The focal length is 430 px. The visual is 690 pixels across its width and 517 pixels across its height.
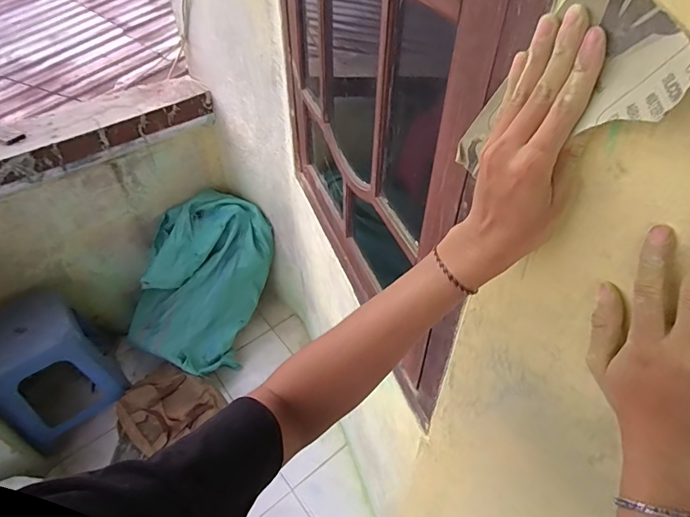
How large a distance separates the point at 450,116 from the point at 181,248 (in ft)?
4.490

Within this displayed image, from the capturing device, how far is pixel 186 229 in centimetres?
159.5

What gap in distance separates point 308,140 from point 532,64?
81.4 cm

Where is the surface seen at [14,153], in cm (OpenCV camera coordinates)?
(-94.5, -30.1, 121.0)

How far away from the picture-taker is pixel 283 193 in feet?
4.869

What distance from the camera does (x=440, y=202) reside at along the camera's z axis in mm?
496

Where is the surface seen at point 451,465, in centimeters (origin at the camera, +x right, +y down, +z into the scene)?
(17.2, 33.5, 70.1)

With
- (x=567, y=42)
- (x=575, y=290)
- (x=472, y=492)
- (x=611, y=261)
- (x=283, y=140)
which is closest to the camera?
(x=567, y=42)

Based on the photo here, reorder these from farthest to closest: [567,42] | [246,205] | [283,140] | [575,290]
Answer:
[246,205] → [283,140] → [575,290] → [567,42]

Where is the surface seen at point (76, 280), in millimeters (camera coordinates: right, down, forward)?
(-1017, 82, 1610)

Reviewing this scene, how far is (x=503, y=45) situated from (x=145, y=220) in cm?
163.5

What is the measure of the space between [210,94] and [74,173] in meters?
0.532

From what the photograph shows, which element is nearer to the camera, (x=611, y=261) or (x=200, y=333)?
(x=611, y=261)

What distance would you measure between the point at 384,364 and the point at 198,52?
1467mm

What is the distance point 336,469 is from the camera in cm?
146.7

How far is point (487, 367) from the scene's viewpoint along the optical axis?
0.505m

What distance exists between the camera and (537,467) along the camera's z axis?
53.2 centimetres

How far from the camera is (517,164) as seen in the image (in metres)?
0.290

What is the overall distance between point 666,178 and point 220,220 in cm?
150.4

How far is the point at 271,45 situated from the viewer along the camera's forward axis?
1086 mm

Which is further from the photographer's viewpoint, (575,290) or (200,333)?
(200,333)

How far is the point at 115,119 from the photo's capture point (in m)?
1.368
